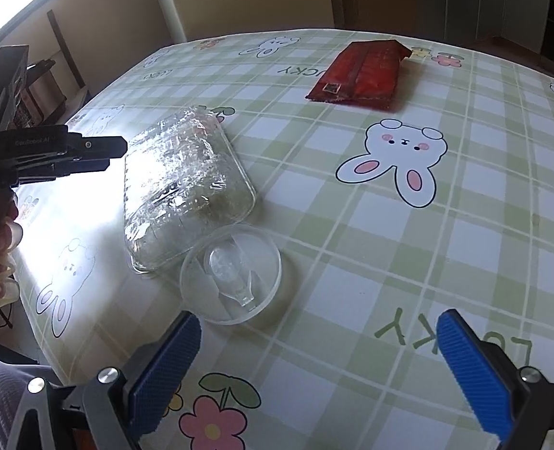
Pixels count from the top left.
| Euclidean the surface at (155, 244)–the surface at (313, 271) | 0.116 meters |
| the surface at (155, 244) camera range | 0.204 meters |
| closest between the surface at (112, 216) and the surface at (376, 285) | the surface at (376, 285) |
